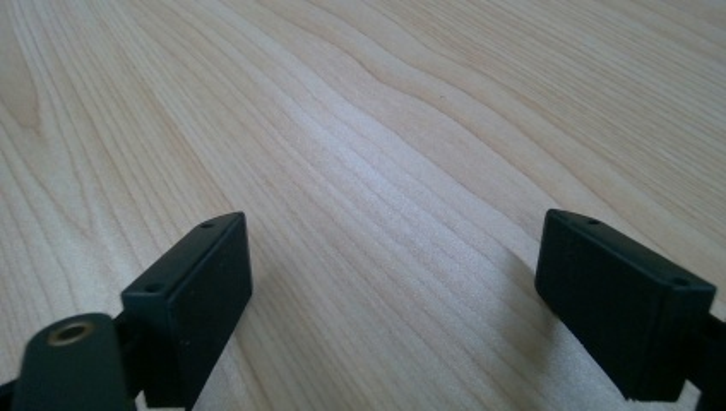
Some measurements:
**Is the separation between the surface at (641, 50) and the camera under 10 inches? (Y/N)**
Y.

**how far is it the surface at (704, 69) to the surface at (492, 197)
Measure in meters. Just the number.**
0.111

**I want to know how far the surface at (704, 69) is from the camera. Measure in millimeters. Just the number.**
146

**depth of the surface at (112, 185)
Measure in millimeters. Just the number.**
117

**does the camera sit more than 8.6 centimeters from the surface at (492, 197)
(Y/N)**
Y.

